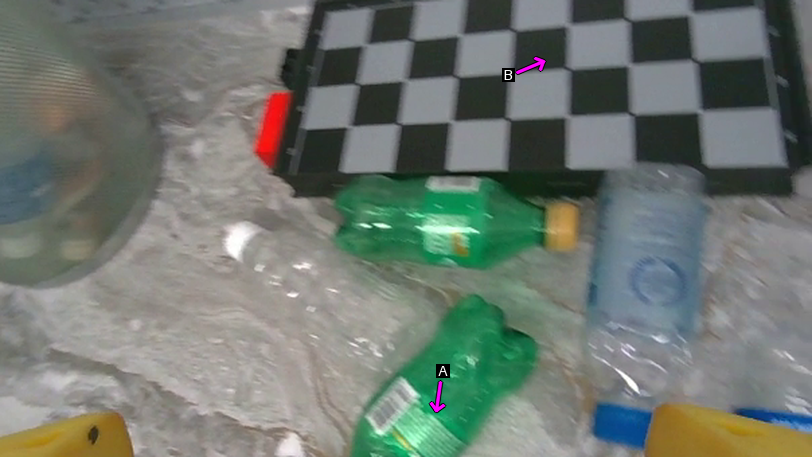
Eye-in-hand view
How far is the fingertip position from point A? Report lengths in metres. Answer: 0.205
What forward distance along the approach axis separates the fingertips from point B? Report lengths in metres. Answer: 0.323
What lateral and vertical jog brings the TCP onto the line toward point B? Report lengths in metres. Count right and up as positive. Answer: [0.115, 0.025]
